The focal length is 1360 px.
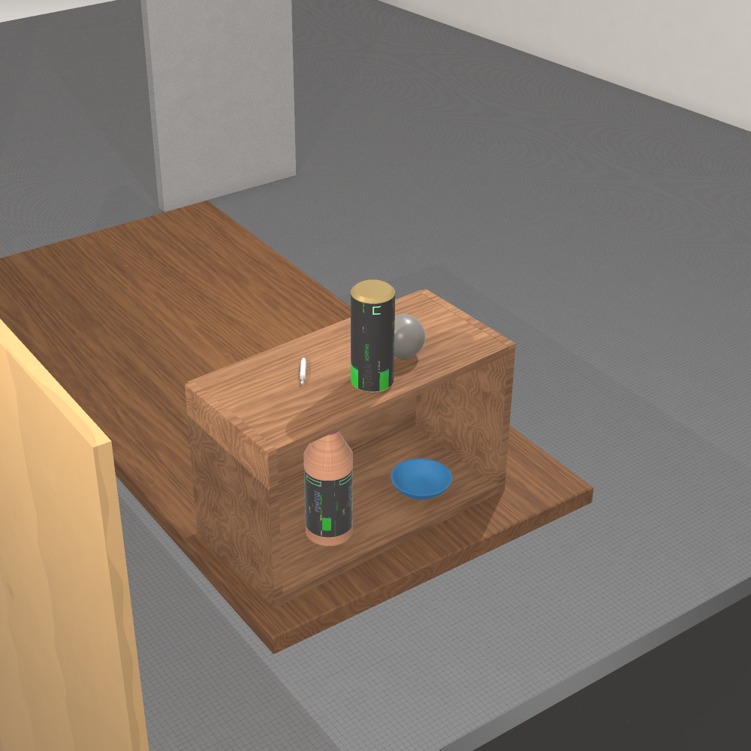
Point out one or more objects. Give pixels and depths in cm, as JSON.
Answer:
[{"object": "can", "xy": [372, 336], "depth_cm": 161.6}, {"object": "ball", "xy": [408, 336], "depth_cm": 169.6}]

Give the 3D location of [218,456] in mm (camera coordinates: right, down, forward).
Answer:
(-193, 100, 1671)

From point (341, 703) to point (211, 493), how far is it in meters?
1.049

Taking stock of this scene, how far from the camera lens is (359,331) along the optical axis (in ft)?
5.312

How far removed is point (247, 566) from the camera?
1.715 metres

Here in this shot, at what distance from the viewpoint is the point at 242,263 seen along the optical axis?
244.1 cm

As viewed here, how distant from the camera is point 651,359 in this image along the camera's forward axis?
369.8 centimetres

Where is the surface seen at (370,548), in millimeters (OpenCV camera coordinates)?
(-6, 226, 1770)

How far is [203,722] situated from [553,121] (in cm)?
312.7

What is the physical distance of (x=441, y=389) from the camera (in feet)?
6.281

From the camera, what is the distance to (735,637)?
5.130 feet

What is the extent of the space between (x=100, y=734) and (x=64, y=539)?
11.85 inches

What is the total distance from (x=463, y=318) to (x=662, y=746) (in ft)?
1.969

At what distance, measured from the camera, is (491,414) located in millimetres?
1839

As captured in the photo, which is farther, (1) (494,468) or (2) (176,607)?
(2) (176,607)

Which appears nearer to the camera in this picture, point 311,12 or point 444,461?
point 444,461

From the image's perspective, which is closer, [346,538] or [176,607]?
[346,538]

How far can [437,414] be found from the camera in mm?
1943
